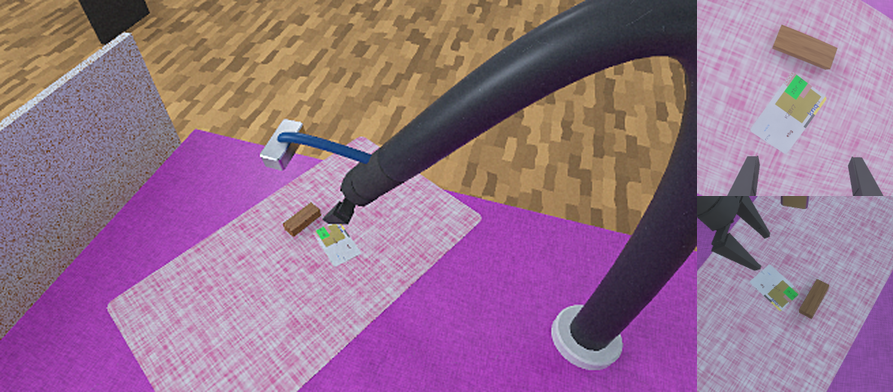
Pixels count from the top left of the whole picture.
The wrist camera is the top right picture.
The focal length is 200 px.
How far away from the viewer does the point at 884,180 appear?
275 mm

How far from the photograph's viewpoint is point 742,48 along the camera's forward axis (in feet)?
0.734

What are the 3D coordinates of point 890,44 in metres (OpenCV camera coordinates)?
(0.134, -0.074, 0.255)

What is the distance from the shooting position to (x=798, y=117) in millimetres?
241

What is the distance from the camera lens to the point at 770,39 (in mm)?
228

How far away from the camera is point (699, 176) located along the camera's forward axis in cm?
22.9

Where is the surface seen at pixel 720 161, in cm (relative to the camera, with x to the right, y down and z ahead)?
(-9.2, 8.0, 23.1)

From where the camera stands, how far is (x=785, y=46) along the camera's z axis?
8.37 inches

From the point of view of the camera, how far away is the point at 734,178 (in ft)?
0.775

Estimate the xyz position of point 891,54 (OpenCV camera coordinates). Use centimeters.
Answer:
(13.5, -6.0, 25.6)

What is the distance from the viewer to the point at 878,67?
0.833 ft

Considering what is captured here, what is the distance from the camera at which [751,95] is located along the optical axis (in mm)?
231
